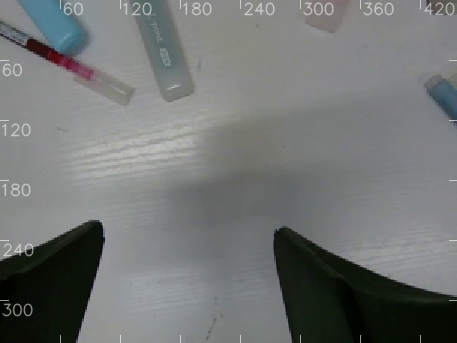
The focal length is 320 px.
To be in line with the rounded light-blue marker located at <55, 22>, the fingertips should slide 9.5 centimeters to the left.
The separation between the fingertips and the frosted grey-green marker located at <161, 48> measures 14.8 centimeters.
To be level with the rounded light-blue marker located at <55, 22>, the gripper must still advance 14.7 centimeters.
